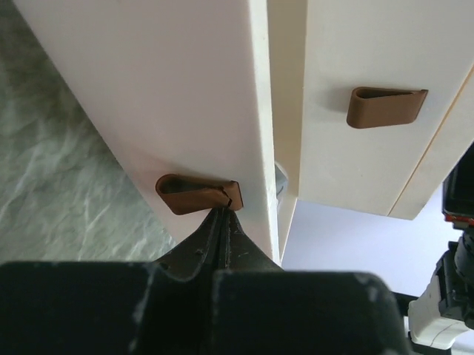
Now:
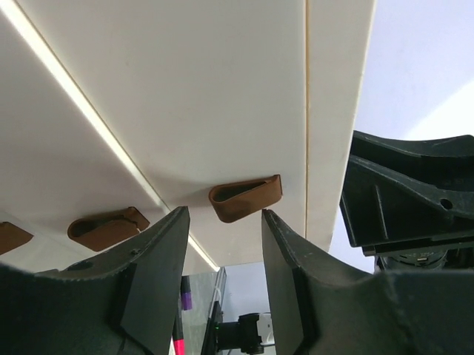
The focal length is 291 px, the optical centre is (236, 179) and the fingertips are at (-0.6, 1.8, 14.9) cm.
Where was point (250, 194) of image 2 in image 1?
[393, 101]
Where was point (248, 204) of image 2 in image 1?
[384, 113]
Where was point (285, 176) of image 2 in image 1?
[432, 95]
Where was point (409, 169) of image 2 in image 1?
out of view
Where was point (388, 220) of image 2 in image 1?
out of view
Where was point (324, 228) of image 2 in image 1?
[428, 184]
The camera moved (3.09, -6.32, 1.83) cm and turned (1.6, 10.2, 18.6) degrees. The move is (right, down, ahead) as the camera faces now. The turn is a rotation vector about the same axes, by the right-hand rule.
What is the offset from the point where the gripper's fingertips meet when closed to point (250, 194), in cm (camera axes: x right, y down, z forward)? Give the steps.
Match in image 1: (393, 101)
Lens distortion: small
Corrected for the turn = (393, 101) rotated by (-1.6, -10.2, -18.6) degrees = (303, 80)
Disparity in y = 80 - 194 = -114 px
Pixels from centre = 80 - 179 = -99 px
Depth = (focal length × move down - pixels from centre × move ahead) / disparity = (291 × (-6.32) - (-99) × 1.83) / (-114) = (-1839.12 - (-181.17)) / (-114) = -1657.95 / (-114) = 14.5 cm
Right of the camera = (x - centre x) × depth / focal length = (250 - 236) × 14.5 / 291 = 0.7 cm
Down from the camera = (y - centre y) × depth / focal length = (194 - 179) × 14.5 / 291 = 0.7 cm
Offset = (right, down, depth) - fingertips = (0.7, 0.7, 14.5) - (-0.6, 1.8, 14.9) = (1.3, -1.1, -0.4) cm
Would the fingertips close on that exact spot? maybe
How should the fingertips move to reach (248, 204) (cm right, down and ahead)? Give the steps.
Match in image 1: (384, 113)
Lens distortion: small
Corrected for the turn = (384, 113) rotated by (-1.6, -10.2, -18.6) degrees = (299, 93)
Disparity in y = 93 - 204 = -111 px
Pixels from centre = 93 - 179 = -86 px
Depth = (focal length × move down - pixels from centre × move ahead) / disparity = (291 × (-6.32) - (-86) × 1.83) / (-111) = (-1839.12 - (-157.38)) / (-111) = -1681.74 / (-111) = 15.2 cm
Right of the camera = (x - centre x) × depth / focal length = (248 - 236) × 15.2 / 291 = 0.6 cm
Down from the camera = (y - centre y) × depth / focal length = (204 - 179) × 15.2 / 291 = 1.3 cm
Offset = (right, down, depth) - fingertips = (0.6, 1.3, 15.2) - (-0.6, 1.8, 14.9) = (1.2, -0.5, 0.3) cm
Would the fingertips close on that exact spot? yes
